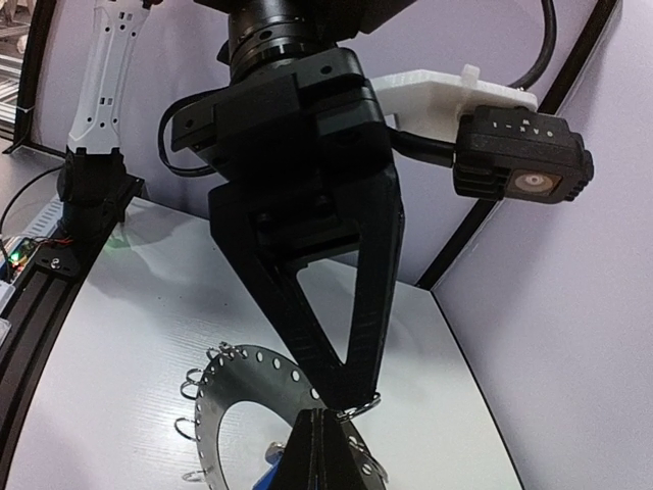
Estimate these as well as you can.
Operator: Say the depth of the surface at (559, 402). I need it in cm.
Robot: Roughly 46.2 cm from the viewpoint.
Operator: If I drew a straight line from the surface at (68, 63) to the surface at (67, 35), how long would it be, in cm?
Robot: Somewhere around 5.5 cm.
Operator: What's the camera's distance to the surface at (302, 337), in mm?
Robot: I'd say 115 mm.
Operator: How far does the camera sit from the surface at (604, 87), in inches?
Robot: Around 20.2 in.
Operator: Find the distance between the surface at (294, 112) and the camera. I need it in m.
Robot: Depth: 0.091 m.
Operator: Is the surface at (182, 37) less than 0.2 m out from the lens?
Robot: Nope.
